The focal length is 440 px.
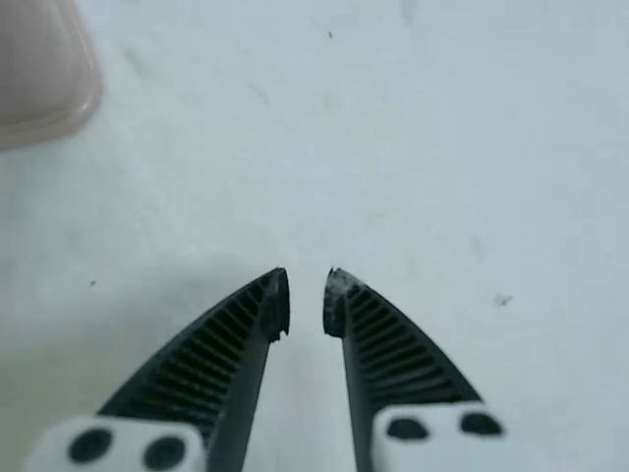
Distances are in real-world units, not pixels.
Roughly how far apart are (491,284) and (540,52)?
0.404 feet

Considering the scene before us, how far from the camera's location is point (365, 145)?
19.2 cm

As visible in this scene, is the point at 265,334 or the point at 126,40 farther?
the point at 126,40

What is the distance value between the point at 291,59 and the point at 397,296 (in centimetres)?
11.0

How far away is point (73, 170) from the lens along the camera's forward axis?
6.29 inches

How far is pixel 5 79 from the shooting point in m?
0.142

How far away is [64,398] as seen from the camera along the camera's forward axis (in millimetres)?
148

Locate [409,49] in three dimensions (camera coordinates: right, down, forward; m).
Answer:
(0.039, -0.086, 0.205)

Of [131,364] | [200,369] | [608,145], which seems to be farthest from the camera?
[608,145]

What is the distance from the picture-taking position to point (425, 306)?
18.8 centimetres

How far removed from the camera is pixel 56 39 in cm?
14.9

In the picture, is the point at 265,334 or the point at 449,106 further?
the point at 449,106

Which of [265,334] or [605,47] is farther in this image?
[605,47]

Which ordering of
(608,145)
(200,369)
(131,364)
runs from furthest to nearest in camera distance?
(608,145)
(131,364)
(200,369)

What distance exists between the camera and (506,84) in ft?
0.713

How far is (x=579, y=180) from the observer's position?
220 mm

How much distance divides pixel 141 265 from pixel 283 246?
0.053m

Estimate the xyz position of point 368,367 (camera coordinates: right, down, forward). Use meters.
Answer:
(0.009, 0.028, 0.095)

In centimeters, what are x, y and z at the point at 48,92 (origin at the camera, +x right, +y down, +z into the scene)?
(-9.3, -4.8, 15.0)

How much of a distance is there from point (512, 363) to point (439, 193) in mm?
81

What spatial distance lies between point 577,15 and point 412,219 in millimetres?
154

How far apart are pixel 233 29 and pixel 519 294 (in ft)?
0.556

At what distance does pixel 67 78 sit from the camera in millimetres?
153
